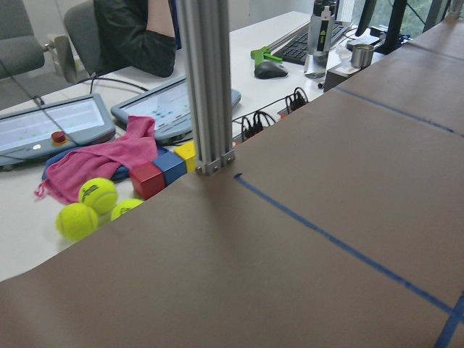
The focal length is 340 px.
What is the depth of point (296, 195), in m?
0.517
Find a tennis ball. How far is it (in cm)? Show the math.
Pixel: (97, 193)
Edge pixels: (84, 184), (115, 204)
Size in the image = sqrt((115 - 84)**2 + (204 - 184)**2) = 37 px
True size ~ 6.6 cm
Depth = focal length * true size / size in the image = 340 * 6.6 / 37 = 60.6 cm
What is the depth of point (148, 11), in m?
1.028
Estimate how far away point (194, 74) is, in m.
0.459
